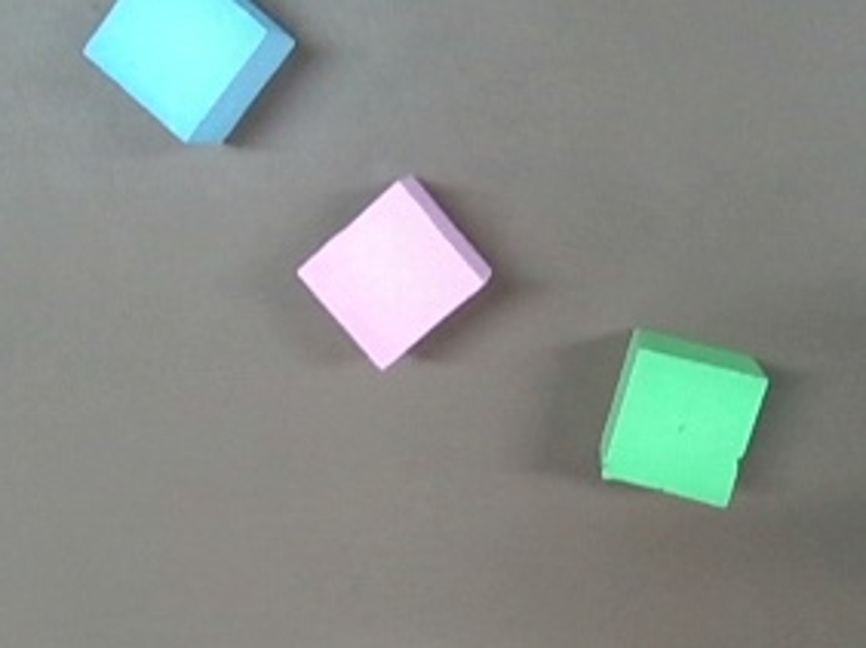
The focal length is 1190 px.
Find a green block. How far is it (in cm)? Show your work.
Position in the image: (686, 397)
Endpoints: (616, 401), (749, 437)
Apparent size = sqrt((749 - 616)**2 + (437 - 401)**2) = 138 px
Actual size ~ 6.2 cm
Distance = focal length * actual size / apparent size = 1190 * 6.2 / 138 = 53.5 cm
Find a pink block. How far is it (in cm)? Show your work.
Position in the image: (391, 274)
Endpoints: (339, 319), (449, 225)
Apparent size = sqrt((449 - 339)**2 + (319 - 225)**2) = 145 px
Actual size ~ 6.5 cm
Distance = focal length * actual size / apparent size = 1190 * 6.5 / 145 = 53.3 cm
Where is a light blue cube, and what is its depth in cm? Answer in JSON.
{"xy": [188, 44], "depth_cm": 51.0}
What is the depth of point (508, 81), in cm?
56.0
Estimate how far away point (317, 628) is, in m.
0.648
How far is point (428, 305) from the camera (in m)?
0.534
